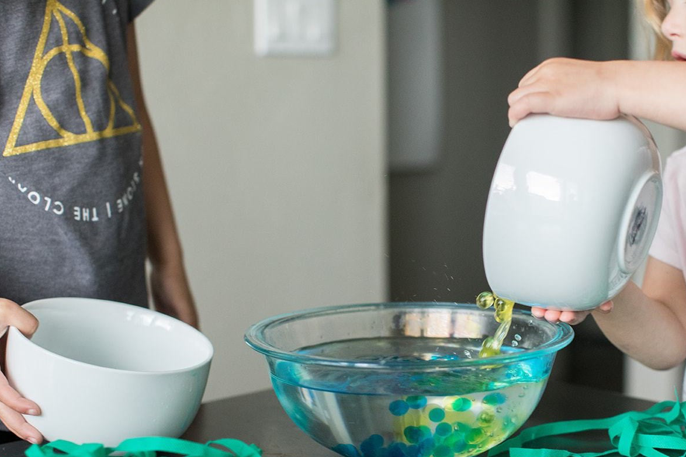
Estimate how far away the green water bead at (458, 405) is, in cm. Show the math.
Edges: (448, 405), (471, 405)
Actual span ~ 1.8 cm
Span in the image = 471 - 448 = 23 px
Focal length ~ 890 px
Depth = focal length * actual span / span in the image = 890 * 1.8 / 23 = 69.7 cm
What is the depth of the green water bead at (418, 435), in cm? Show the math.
Edges: (404, 436), (430, 429)
Actual span ~ 2.0 cm
Span in the image = sqrt((430 - 404)**2 + (436 - 429)**2) = 27 px
Depth = focal length * actual span / span in the image = 890 * 2.0 / 27 = 65.9 cm
